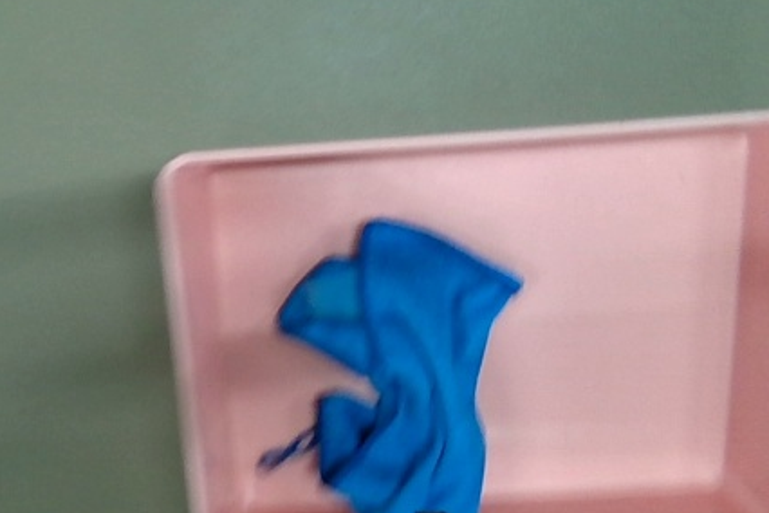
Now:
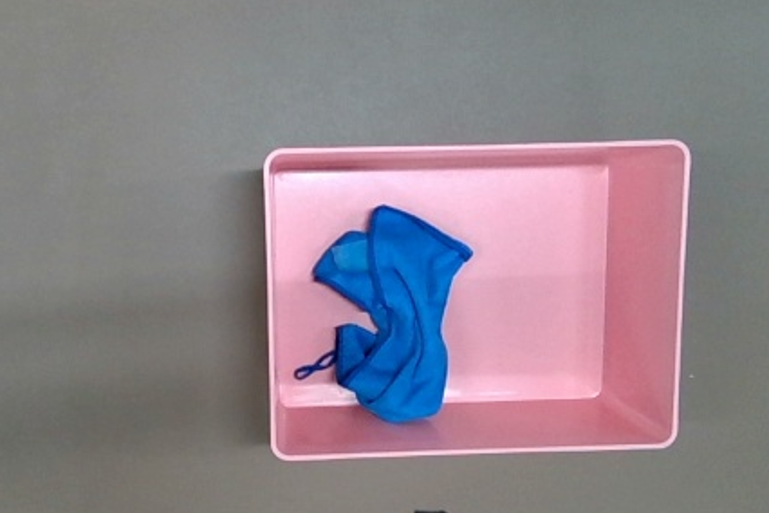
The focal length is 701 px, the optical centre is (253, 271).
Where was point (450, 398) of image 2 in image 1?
[491, 496]
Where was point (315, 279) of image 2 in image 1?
[280, 329]
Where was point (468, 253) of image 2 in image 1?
[517, 283]
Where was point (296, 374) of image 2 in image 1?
[262, 463]
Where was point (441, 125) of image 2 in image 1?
[471, 83]
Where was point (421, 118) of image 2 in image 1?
[439, 73]
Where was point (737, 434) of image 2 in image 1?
out of view
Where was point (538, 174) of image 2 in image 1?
[631, 154]
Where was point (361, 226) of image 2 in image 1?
[348, 250]
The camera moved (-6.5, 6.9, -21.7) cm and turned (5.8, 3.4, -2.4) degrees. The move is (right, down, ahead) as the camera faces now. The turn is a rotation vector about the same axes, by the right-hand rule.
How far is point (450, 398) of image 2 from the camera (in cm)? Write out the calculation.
Match in image 1: (491, 496)
Lens distortion: small
Corrected for the turn = (491, 496) rotated by (-5.8, -3.4, 2.4) degrees = (443, 582)
Parallax in y = 582 - 398 = 184 px
Pixels from centre = 582 - 271 = 311 px
Depth = (focal length * move down - pixels from centre * move ahead) / parallax = (701 * 6.9 - 311 * (-21.7)) / 184 = (4836.9 - (-6748.7)) / 184 = 11585.6 / 184 = 63.0 cm
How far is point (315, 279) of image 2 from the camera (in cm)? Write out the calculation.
Match in image 1: (280, 329)
Lens distortion: small
Corrected for the turn = (280, 329) rotated by (-5.8, -3.4, 2.4) degrees = (234, 401)
Parallax in y = 401 - 279 = 122 px
Pixels from centre = 401 - 271 = 130 px
Depth = (focal length * move down - pixels from centre * move ahead) / parallax = (701 * 6.9 - 130 * (-21.7)) / 122 = (4836.9 - (-2821)) / 122 = 7657.9 / 122 = 62.8 cm
